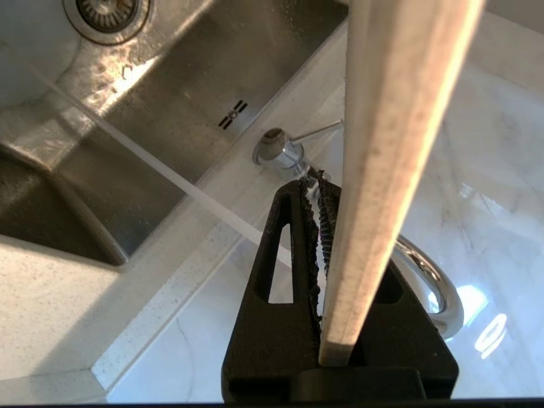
Query: Need depth of pixel (16, 33) from the camera.
[A] 64.6 cm
[B] 44.7 cm
[C] 21.5 cm
[D] 31.0 cm
Result: B
Query: So how far is pixel (543, 97) from pixel (516, 42)?
[A] 4.0 cm
[B] 11.8 cm
[C] 6.9 cm
[D] 20.2 cm
Result: B
Query: Give me the depth of pixel (277, 149).
[A] 49.6 cm
[B] 18.3 cm
[C] 30.2 cm
[D] 81.6 cm
Result: A
